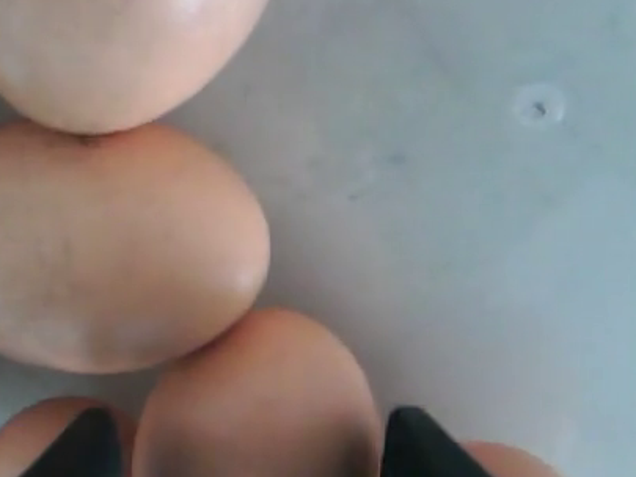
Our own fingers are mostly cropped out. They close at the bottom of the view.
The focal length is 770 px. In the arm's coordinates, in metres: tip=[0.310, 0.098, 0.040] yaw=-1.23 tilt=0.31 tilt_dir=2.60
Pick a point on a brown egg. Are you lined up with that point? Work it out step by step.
Brown egg: at (98, 253)
Spot straight below the gripper: (247, 464)
Error right in the picture ≈ -0.022 m
Error up in the picture ≈ 0.036 m
Picture right, in the arm's axes = (cos(yaw), sin(yaw)) = (cos(-1.23), sin(-1.23)) = (0.334, -0.942)
Picture up, in the arm's axes = (-sin(yaw), cos(yaw)) = (0.942, 0.334)
Move = error right · picture right + error up · picture up = -0.022 · (0.334, -0.942) + 0.036 · (0.942, 0.334) = (0.027, 0.033) m
Goal = tip + move = (0.310, 0.098) + (0.027, 0.033) = (0.337, 0.131) m
Length of the move = √(0.027² + 0.033²) = 0.043 m
Lined up (within 0.02 m)? 0.043 ≥ 0.02, so no
